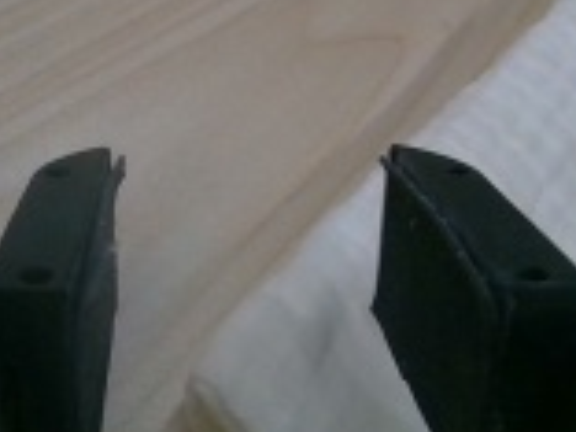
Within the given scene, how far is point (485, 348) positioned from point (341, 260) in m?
0.05

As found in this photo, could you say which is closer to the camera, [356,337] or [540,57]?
[356,337]

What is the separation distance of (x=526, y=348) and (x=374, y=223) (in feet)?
0.21

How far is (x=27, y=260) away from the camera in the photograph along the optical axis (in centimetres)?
7.4

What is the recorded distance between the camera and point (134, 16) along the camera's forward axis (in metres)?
0.16

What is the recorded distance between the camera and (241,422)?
0.388 ft

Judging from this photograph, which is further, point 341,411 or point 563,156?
point 563,156

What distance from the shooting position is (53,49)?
0.15 meters

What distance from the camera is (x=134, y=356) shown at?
127mm

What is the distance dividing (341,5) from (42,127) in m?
0.08

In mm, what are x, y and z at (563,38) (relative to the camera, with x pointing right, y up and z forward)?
(63, 42, 195)

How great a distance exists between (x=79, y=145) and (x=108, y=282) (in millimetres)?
57

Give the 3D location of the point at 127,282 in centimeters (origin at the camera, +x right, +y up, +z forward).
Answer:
(-2.7, -1.1, 13.2)

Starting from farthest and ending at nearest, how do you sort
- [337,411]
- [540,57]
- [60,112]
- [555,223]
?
1. [540,57]
2. [555,223]
3. [60,112]
4. [337,411]

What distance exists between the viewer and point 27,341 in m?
0.07

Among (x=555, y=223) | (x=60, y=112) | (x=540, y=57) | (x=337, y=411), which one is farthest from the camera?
(x=540, y=57)

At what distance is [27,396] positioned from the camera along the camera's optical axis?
73mm

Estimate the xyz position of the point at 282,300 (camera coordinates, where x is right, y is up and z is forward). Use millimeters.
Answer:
(-1, -12, 118)

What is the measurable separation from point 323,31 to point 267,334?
88 millimetres

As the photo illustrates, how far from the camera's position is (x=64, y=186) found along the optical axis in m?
0.09

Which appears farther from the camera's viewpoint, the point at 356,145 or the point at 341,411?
the point at 356,145

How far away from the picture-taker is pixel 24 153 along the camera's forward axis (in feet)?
0.45

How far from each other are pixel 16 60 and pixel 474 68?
0.10 meters
